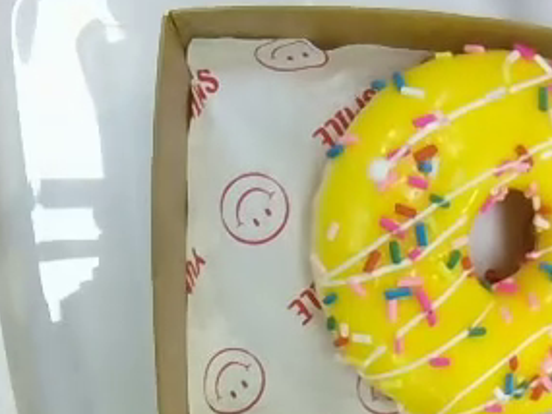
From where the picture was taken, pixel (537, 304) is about 16 cm away.
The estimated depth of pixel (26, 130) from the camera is 16 cm.
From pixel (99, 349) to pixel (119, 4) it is 8 cm.
